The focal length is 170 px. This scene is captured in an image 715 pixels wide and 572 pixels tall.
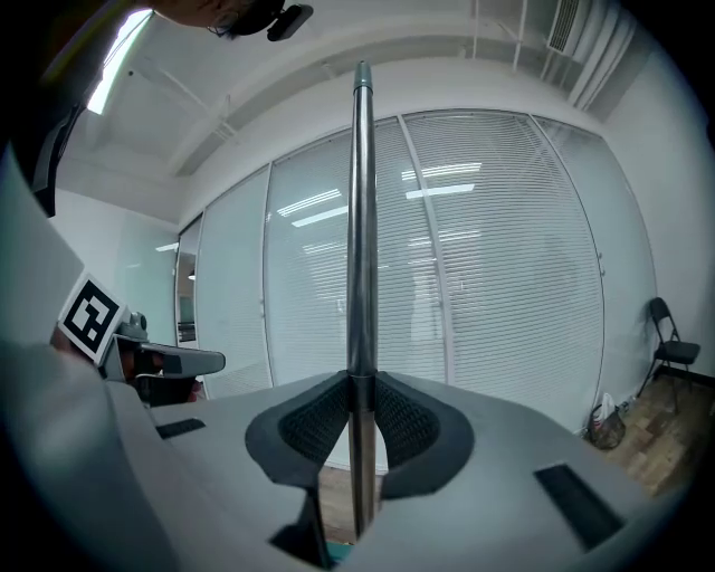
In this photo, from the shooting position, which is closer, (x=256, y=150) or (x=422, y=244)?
(x=422, y=244)

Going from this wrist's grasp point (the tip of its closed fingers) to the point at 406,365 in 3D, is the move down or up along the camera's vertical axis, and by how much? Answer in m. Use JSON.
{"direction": "down", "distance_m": 0.320}

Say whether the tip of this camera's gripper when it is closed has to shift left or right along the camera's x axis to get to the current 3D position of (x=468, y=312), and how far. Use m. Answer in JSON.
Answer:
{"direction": "right", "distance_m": 0.489}

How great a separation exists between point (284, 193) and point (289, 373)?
1.194 metres

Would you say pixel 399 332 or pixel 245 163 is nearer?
pixel 399 332

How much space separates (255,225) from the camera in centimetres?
108.0

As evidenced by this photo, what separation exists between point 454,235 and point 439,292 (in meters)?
0.283

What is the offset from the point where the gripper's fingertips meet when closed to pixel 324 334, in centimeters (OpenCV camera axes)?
(-19.2, 19.7, 76.9)

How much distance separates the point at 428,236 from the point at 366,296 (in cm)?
77.8

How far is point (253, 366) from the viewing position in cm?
99.6

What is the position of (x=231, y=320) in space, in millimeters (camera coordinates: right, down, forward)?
(-981, 243, 1081)

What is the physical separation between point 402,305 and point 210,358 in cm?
72.6

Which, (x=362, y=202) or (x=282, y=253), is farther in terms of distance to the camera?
(x=282, y=253)

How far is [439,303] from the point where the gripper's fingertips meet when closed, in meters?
0.719

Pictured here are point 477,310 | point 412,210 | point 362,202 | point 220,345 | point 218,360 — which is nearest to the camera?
point 362,202

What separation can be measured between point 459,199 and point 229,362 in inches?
74.46

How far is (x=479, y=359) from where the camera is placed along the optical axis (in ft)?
2.128

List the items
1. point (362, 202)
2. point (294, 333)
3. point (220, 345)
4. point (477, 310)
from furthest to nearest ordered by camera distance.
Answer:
point (220, 345) > point (294, 333) > point (477, 310) > point (362, 202)

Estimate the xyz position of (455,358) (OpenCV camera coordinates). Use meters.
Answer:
(0.428, 0.321, 0.682)

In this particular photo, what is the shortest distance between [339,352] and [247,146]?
2.157 metres

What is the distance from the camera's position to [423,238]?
76.7cm

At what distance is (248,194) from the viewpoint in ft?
3.758

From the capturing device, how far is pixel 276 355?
949mm

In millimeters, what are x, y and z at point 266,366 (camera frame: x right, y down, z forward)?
(-623, 518, 961)

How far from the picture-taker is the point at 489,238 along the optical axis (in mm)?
673

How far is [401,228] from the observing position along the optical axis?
2.628 ft

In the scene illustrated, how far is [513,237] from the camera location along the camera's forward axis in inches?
25.03
